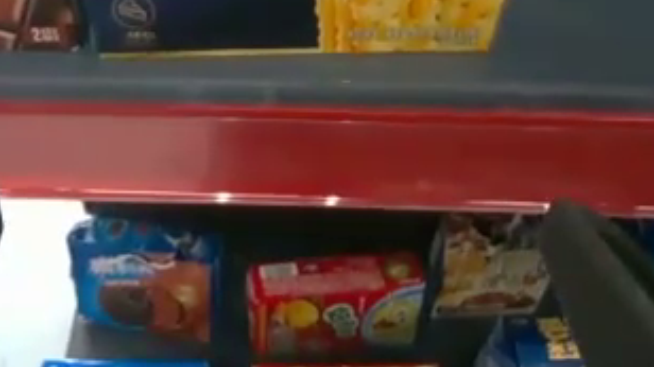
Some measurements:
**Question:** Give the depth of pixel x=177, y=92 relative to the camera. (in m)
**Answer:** 0.244 m

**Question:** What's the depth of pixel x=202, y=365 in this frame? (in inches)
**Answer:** 19.0 in

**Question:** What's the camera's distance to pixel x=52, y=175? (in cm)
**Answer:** 24.7 cm

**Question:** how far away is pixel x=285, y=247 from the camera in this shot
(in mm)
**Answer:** 561 mm

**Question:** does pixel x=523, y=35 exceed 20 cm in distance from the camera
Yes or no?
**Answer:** Yes

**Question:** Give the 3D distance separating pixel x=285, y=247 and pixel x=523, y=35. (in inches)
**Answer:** 12.6 in

